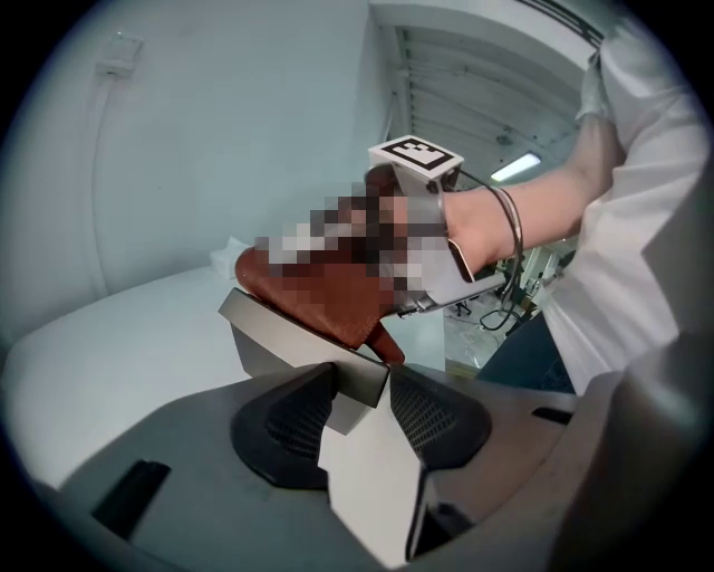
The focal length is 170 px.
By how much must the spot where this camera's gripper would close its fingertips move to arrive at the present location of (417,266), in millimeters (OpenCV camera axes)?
(34, -67, 7)

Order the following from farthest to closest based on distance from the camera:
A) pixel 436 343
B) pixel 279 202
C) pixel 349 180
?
pixel 349 180 > pixel 279 202 > pixel 436 343

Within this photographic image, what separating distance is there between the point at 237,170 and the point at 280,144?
212 mm

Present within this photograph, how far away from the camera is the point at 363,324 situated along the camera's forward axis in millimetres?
123

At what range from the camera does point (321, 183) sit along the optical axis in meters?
0.842

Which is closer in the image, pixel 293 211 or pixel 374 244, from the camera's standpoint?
pixel 374 244

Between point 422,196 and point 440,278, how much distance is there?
0.062 meters

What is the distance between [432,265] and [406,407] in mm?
91

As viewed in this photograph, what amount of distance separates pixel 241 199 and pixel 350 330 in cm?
58.8

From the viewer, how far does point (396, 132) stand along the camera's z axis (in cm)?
193.1

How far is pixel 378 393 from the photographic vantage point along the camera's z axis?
0.244 feet

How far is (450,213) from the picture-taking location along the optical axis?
119 mm

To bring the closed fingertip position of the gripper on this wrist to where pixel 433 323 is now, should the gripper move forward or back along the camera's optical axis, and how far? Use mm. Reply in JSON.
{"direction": "forward", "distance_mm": 207}

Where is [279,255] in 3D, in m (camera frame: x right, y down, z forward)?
(-0.067, -0.025, 0.132)

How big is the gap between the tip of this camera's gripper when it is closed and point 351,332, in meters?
0.025

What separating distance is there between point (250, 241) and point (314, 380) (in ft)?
2.134

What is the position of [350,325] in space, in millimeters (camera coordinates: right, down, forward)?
(-6, 30, 122)

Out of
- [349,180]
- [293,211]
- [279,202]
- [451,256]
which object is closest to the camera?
[451,256]

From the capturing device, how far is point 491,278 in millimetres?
109

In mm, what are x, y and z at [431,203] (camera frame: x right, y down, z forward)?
(52, -59, 110)

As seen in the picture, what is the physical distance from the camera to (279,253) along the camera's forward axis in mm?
132

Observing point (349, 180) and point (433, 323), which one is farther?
point (349, 180)

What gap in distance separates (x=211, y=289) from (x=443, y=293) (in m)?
0.397

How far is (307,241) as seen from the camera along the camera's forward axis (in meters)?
0.127

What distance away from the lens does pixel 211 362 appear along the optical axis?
15.8 cm

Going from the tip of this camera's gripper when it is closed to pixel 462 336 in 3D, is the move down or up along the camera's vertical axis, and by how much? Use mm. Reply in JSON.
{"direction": "down", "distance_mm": 562}

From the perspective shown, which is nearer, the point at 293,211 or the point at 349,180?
the point at 293,211
